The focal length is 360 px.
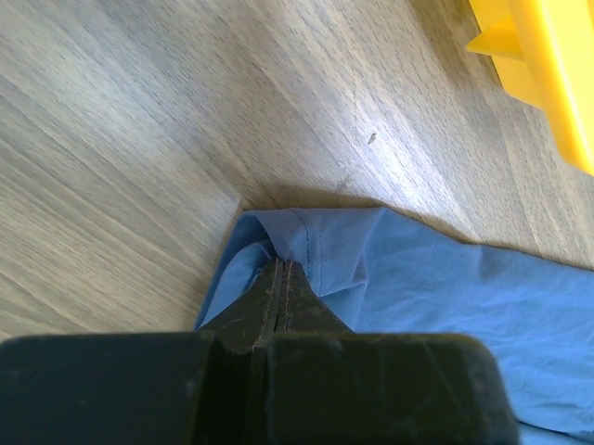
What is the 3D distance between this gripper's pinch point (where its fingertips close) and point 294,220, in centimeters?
2.1

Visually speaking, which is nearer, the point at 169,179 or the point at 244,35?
the point at 244,35

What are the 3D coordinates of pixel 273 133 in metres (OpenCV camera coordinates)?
(-0.011, -0.040, 0.155)

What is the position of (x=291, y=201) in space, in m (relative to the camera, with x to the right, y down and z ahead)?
(-0.004, -0.012, 0.172)

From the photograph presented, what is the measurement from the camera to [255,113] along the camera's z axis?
15.0cm

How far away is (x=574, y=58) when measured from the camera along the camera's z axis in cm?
9.3

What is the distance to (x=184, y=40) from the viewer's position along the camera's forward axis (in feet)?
0.44

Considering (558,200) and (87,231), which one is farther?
(558,200)

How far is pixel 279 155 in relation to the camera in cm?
16.0

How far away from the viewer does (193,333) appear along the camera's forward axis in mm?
36

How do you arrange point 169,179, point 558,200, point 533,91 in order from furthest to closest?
point 558,200 → point 169,179 → point 533,91

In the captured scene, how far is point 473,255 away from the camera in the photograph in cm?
20.1

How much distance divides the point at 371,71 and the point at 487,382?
14.0 cm

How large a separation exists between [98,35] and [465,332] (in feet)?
0.81

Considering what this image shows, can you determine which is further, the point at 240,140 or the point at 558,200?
the point at 558,200

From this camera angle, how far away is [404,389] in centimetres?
3.0

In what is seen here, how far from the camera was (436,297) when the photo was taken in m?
0.21

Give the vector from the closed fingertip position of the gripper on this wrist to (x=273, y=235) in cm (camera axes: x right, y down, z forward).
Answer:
(-0.5, -1.3, 0.1)

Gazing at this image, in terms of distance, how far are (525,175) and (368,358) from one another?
7.48 inches

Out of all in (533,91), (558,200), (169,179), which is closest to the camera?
(533,91)

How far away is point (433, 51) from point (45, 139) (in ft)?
0.53

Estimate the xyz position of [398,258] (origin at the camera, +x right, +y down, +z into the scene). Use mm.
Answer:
(53, 16, 196)

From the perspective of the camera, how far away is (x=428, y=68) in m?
0.15

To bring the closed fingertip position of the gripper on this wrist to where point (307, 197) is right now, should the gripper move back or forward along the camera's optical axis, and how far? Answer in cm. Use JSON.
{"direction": "forward", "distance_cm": 2.3}

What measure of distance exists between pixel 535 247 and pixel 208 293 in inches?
7.34

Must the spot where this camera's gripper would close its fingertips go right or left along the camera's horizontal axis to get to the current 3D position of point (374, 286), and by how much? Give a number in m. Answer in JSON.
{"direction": "right", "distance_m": 0.048}

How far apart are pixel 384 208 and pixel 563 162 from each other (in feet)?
0.31
